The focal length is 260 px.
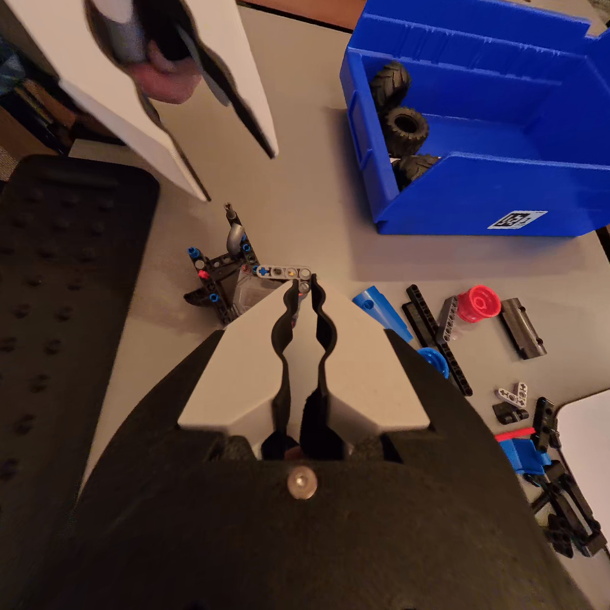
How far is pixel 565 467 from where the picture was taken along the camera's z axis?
208mm

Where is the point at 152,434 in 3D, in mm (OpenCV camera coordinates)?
(-36, 31, 61)

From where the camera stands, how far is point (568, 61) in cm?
29.8

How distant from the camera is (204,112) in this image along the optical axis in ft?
0.886

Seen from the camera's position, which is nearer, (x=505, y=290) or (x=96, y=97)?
(x=96, y=97)

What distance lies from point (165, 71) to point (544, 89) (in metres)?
0.441

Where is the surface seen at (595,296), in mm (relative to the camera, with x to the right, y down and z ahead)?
(318, -9, 280)

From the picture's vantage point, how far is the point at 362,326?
9.6 cm

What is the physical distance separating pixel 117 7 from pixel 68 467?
241 mm

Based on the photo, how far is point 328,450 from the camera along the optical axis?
0.176 metres

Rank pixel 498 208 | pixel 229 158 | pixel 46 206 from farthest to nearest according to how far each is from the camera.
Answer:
1. pixel 229 158
2. pixel 498 208
3. pixel 46 206

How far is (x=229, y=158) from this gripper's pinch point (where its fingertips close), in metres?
0.184

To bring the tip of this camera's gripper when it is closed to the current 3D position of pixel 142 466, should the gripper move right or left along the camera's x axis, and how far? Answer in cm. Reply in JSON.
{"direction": "left", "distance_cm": 3.6}

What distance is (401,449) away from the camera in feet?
0.193

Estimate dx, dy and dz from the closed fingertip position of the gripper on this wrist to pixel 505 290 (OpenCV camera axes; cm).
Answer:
(20.5, 0.0, 10.9)

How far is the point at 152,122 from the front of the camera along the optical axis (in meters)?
0.106

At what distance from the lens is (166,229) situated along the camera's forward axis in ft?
0.717

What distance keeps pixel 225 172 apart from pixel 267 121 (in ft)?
0.492

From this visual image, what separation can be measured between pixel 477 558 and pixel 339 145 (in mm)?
334

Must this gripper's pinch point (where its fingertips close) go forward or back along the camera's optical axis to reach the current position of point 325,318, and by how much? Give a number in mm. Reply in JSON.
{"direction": "back", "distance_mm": 50}

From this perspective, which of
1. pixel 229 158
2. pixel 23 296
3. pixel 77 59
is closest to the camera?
pixel 77 59

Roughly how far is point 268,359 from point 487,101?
445mm

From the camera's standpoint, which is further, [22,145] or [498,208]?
[22,145]

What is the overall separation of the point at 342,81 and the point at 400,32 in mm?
67

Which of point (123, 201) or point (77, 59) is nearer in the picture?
point (77, 59)

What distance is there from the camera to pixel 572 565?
0.607ft

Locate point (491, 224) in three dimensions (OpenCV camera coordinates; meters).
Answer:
(0.186, -0.081, 0.255)
